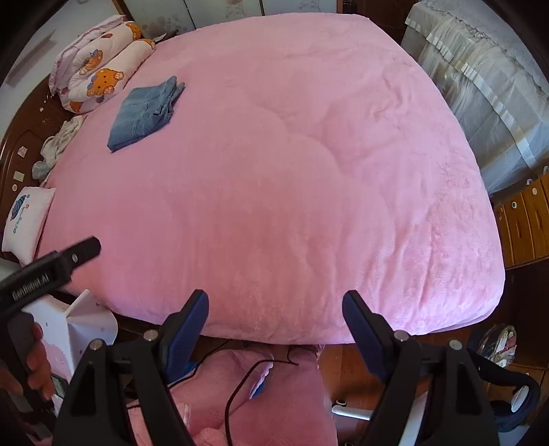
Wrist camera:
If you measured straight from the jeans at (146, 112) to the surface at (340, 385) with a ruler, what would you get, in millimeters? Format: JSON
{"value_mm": 1229}
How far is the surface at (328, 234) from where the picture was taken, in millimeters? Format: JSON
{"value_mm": 343}
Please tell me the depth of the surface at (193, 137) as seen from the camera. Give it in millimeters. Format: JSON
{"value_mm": 444}
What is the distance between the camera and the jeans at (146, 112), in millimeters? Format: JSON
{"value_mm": 505}
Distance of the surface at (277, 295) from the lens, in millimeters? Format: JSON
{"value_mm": 329}
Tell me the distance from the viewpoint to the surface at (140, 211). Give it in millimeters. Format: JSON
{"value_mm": 406}
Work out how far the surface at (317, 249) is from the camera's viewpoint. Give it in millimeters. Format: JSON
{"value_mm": 339}
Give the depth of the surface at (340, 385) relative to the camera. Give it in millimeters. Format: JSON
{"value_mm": 660}
